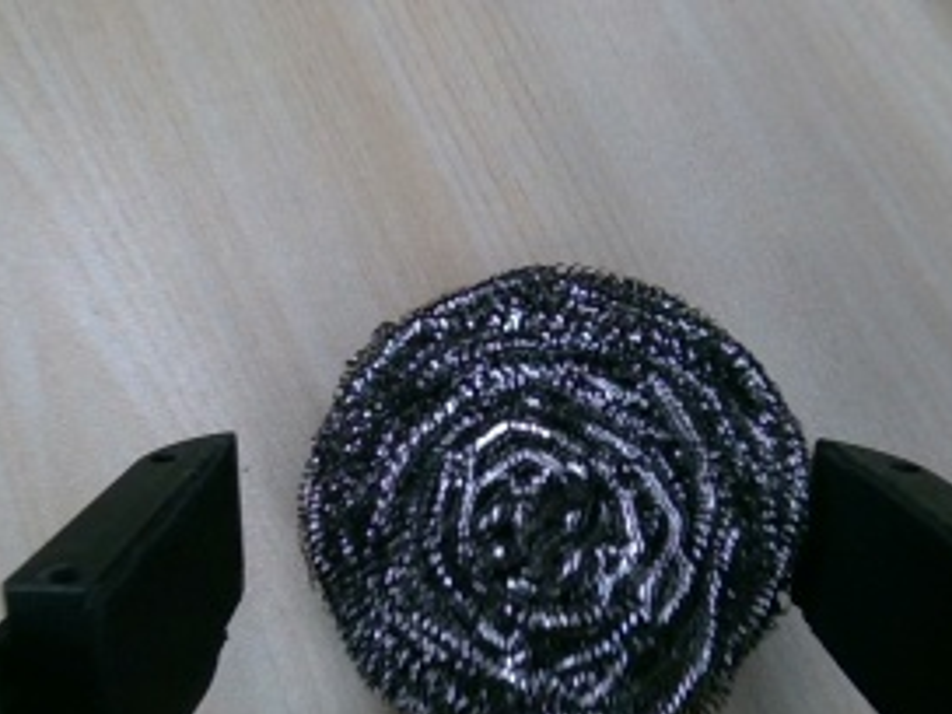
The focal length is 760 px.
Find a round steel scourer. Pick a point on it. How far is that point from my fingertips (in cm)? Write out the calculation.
Where the fingertips would meet: pixel (503, 463), depth: about 11.2 cm
Round steel scourer: pixel (561, 463), depth: about 8.5 cm
Forward = object depth - fingertip depth = 8.5 - 11.2 = -2.7 cm
Right of the fingertips: about 0.4 cm
Down from the fingertips: about -0.2 cm
Straight-line distance = sqrt(forward^2 + right^2 + down^2) = sqrt((-2.7)^2 + 0.4^2 + (-0.2)^2) = 2.7 cm
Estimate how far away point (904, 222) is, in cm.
11.9
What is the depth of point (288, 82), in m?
0.128
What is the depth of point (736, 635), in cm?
8.7
